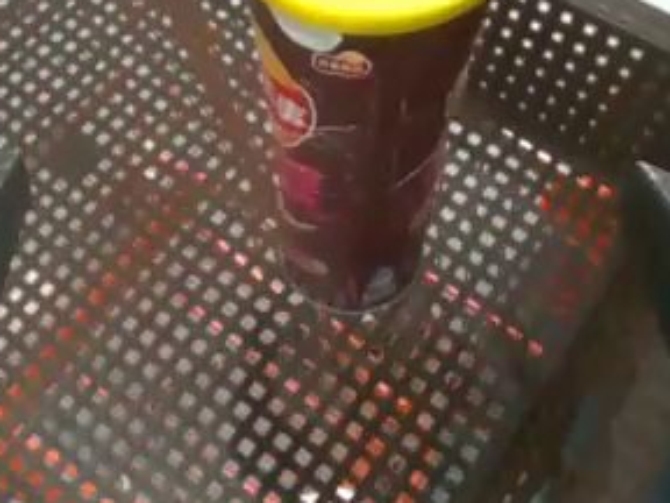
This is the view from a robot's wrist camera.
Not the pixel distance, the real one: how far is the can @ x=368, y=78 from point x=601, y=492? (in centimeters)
16.0 centimeters.
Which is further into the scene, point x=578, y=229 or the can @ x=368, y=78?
Point x=578, y=229.
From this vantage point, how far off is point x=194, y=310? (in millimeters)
354 millimeters.
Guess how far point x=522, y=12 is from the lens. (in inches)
14.0 inches.
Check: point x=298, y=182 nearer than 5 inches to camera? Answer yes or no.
No.
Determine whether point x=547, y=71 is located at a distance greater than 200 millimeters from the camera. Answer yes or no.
Yes.
